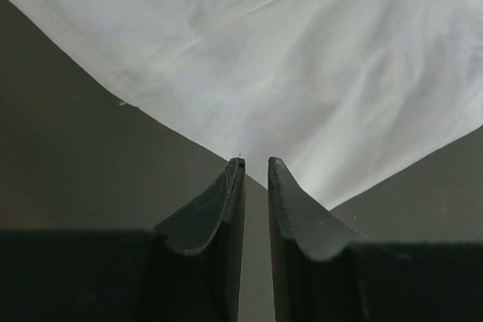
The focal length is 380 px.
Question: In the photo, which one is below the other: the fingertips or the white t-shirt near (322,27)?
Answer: the fingertips

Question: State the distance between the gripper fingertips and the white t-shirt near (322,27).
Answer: 10 cm

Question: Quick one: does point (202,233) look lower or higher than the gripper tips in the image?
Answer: lower

